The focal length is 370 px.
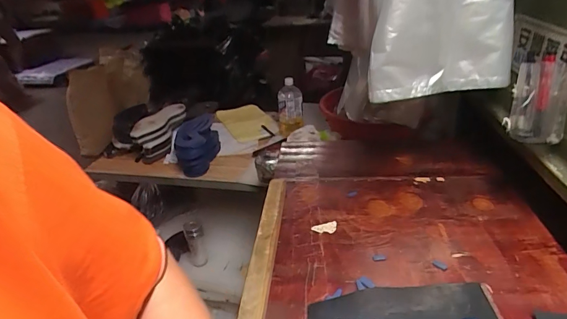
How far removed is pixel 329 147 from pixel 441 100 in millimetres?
439

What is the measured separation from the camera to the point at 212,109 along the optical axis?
1705 mm

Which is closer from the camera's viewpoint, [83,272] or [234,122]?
[83,272]

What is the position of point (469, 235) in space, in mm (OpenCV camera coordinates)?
(309, 126, 610)

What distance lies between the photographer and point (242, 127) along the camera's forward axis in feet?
4.971

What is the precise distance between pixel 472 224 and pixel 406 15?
378 mm

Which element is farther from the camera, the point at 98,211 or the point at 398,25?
the point at 398,25

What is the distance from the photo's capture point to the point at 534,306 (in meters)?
0.483

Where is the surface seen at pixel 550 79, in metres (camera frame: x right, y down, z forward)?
(0.416, -0.125, 0.571)

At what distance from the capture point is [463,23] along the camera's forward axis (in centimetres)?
64.9

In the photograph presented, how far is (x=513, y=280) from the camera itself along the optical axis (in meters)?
0.521

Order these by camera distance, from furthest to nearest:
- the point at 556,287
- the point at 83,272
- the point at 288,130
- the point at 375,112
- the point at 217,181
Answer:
the point at 288,130 > the point at 217,181 > the point at 375,112 > the point at 556,287 > the point at 83,272

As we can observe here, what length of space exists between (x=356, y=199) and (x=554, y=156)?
1.081 feet

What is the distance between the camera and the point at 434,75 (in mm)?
684

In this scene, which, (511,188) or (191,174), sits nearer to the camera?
(511,188)

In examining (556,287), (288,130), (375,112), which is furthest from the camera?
(288,130)

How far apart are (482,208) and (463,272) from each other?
173mm

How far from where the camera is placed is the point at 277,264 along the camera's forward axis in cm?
58.0

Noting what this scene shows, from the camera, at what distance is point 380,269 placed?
555mm

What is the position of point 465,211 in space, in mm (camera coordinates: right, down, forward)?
(327, 94, 658)

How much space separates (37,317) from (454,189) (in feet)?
2.358

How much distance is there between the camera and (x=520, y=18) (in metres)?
0.732

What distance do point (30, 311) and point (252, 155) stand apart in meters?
1.154
